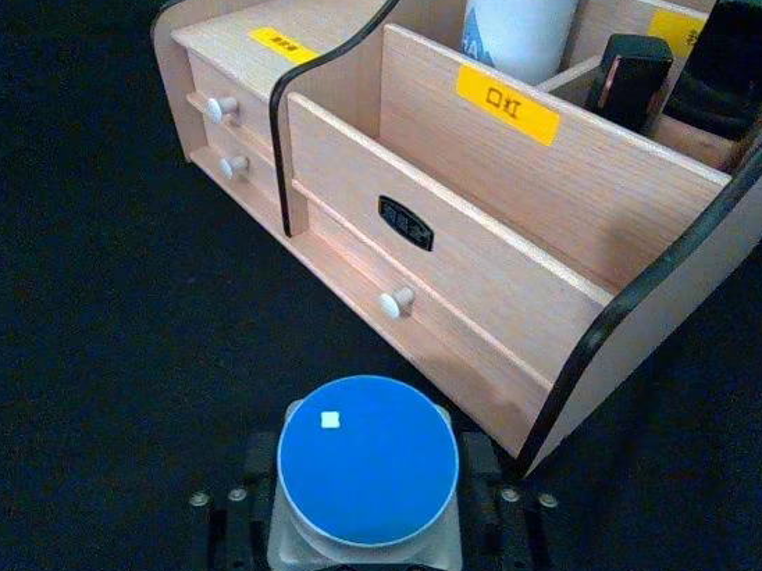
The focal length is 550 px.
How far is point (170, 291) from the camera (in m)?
0.283
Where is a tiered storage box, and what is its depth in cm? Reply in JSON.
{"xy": [485, 246], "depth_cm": 18.2}
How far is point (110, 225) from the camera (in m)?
0.318
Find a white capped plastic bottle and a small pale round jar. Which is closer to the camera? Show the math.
White capped plastic bottle: at (523, 2), depth ≈ 21.0 cm
Small pale round jar: at (369, 463), depth ≈ 14.6 cm
Depths: 14.6 < 21.0
Answer: small pale round jar
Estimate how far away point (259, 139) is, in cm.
28.6
